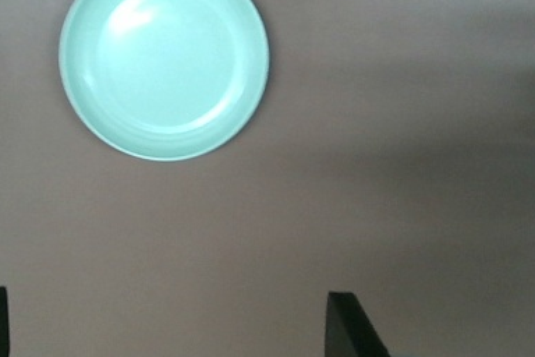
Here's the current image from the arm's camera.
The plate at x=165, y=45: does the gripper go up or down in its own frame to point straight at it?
For pointing at the plate at x=165, y=45, the required vertical shift in the gripper frame is up.
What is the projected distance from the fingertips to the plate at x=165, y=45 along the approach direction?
379 millimeters more.
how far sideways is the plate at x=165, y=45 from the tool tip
For the plate at x=165, y=45: 27 millimeters to the left.
